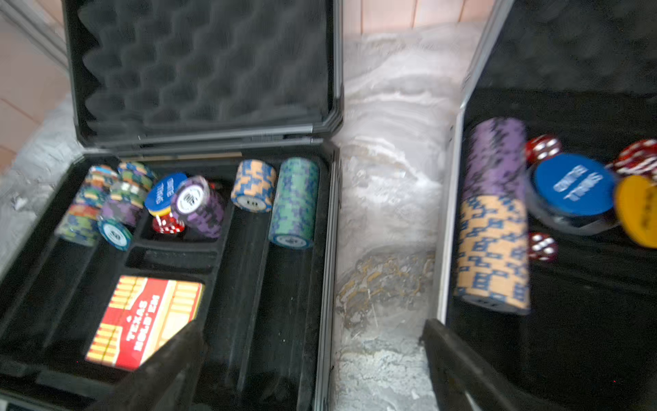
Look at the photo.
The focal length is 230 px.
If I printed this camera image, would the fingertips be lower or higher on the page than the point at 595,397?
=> higher
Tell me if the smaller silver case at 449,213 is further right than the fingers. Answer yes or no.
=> yes
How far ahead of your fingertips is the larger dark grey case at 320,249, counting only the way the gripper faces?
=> approximately 88mm
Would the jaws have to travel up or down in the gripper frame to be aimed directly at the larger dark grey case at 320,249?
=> down
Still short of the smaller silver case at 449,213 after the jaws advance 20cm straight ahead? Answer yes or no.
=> no
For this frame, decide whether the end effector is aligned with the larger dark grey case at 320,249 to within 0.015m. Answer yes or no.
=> no
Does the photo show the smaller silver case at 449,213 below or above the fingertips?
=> above
